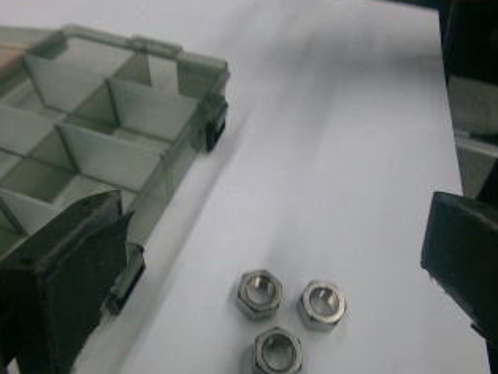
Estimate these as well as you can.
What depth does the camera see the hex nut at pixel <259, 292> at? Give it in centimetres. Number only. 17.5
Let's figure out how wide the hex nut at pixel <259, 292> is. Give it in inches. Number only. 0.8
